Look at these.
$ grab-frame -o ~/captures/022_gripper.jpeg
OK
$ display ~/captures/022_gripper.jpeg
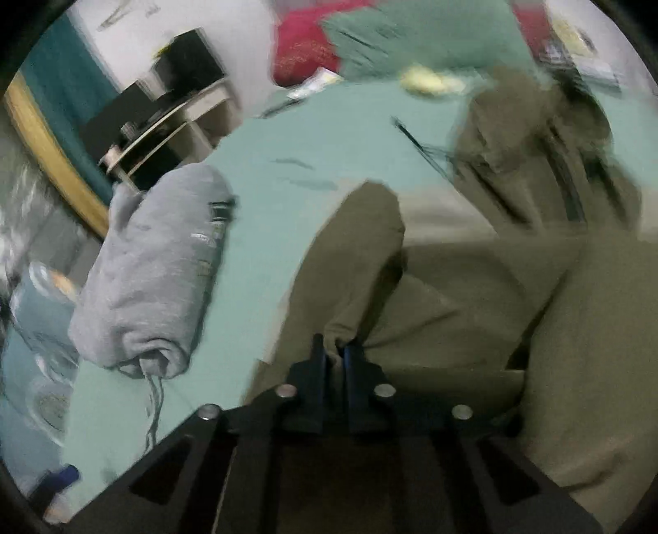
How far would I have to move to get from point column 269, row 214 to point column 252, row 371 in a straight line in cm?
22.3 cm

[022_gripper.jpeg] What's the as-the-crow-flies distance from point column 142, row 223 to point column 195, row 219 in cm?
8.4 cm

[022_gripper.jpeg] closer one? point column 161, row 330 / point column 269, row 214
Point column 161, row 330

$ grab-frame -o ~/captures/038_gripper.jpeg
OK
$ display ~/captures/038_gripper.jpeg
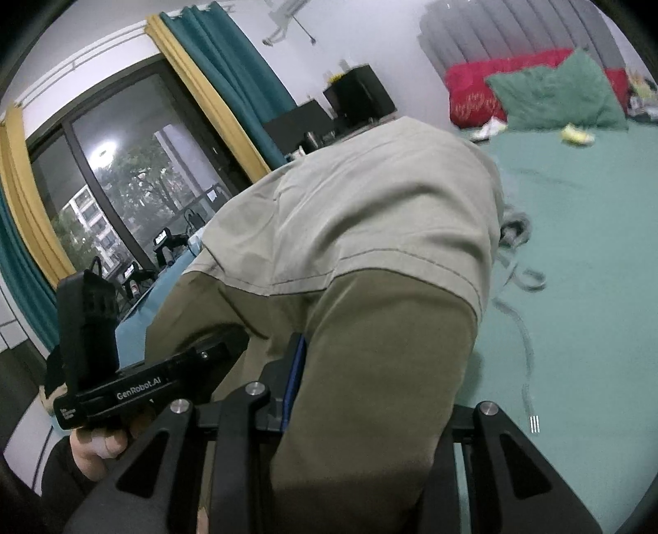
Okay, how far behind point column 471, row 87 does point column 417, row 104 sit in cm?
64.3 cm

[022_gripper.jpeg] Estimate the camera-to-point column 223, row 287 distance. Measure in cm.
29.7 cm

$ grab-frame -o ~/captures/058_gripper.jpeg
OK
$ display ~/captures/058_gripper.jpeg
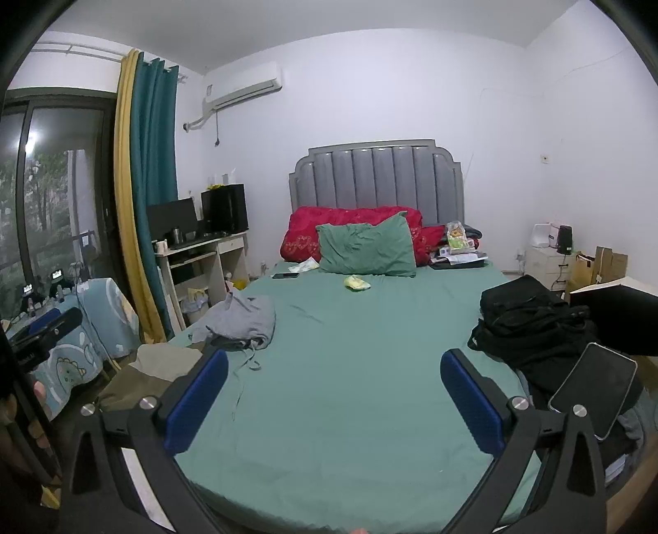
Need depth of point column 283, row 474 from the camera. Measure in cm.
36.3 cm

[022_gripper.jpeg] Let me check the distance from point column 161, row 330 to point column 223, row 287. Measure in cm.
10.9 cm

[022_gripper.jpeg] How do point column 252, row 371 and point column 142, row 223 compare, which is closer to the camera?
Point column 252, row 371

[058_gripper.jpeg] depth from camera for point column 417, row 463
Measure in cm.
35.9 cm

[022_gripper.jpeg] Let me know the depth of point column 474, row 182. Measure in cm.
23.1 cm

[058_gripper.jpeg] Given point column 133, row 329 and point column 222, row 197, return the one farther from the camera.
Point column 222, row 197

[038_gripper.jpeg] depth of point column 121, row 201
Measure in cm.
164.0 cm

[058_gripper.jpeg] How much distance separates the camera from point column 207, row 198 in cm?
218.8 cm

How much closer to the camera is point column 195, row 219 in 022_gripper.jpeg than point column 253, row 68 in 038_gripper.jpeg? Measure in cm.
116.1 cm

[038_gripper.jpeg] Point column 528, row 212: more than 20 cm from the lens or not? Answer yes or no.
Yes

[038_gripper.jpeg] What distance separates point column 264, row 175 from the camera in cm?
143.0 cm

